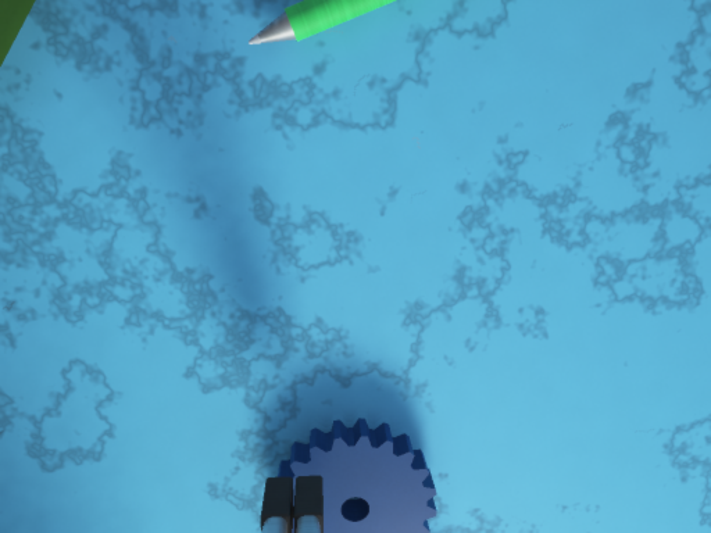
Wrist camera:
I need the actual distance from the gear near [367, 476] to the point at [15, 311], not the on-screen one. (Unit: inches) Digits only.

4.8

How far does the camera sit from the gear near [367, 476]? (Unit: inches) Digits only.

7.5

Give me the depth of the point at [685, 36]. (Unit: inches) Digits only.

6.7

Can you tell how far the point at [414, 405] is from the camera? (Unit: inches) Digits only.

7.8

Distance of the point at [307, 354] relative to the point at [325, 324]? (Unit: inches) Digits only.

0.5

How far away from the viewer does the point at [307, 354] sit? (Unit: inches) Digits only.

7.5

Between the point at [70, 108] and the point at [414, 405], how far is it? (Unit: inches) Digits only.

5.6

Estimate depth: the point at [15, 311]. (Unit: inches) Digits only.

7.1

